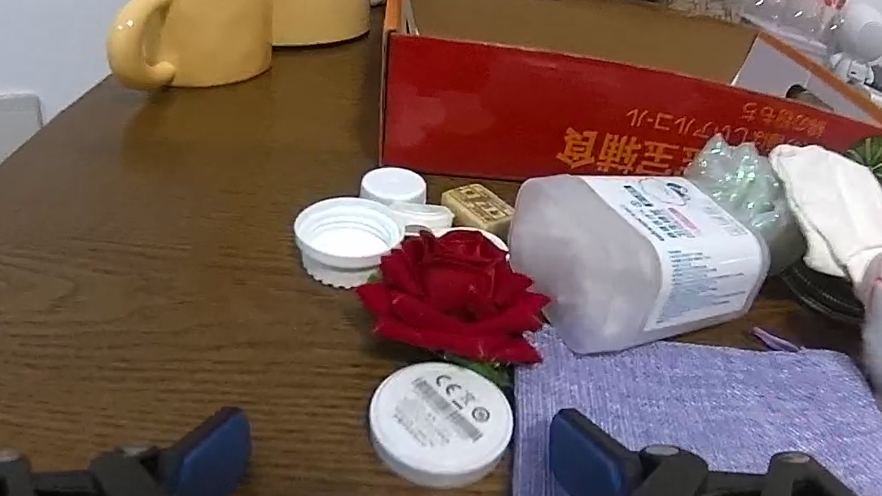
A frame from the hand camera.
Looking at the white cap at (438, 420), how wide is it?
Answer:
4.0 cm
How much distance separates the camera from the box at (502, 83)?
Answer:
26.1 cm
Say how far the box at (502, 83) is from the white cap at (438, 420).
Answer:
16.4 cm
